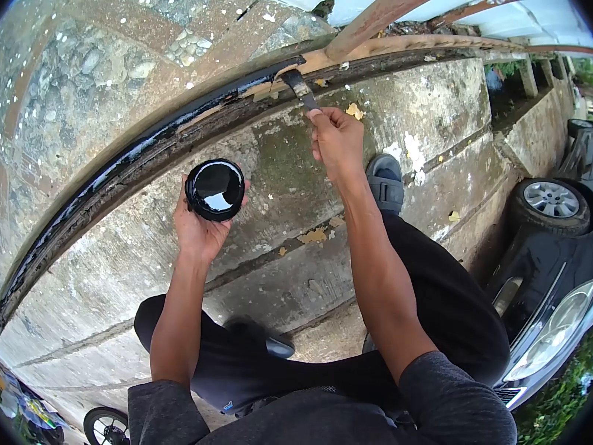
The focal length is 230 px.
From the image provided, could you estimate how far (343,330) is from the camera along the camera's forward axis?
78.9 centimetres

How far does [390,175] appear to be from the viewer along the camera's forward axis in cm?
51.6

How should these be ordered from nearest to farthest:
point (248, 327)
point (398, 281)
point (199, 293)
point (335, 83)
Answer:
1. point (398, 281)
2. point (199, 293)
3. point (335, 83)
4. point (248, 327)

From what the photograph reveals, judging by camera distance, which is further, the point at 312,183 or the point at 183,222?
the point at 312,183

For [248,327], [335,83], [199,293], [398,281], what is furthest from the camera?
[248,327]

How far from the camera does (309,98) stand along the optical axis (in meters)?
0.316

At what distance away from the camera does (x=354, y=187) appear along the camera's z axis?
28.2cm

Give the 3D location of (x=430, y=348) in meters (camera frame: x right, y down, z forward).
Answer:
(0.168, 0.159, 0.217)

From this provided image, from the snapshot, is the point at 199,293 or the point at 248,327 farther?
the point at 248,327

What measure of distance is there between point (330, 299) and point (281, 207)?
354 millimetres

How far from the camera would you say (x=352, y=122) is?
0.947 feet

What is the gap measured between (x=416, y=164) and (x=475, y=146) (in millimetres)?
347

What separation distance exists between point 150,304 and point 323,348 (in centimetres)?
67.2

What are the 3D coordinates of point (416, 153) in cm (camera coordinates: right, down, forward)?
(33.8, -19.0, 55.4)

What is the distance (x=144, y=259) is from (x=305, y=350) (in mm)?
651

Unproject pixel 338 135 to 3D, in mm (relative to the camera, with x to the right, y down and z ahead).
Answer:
(54, -111, 274)

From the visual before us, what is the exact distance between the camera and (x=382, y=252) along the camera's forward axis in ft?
0.945

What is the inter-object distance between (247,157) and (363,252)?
290mm

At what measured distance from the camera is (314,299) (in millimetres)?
664

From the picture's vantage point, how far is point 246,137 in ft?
1.376

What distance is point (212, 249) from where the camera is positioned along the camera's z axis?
32.7 cm

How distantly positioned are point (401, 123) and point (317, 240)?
37.7 centimetres
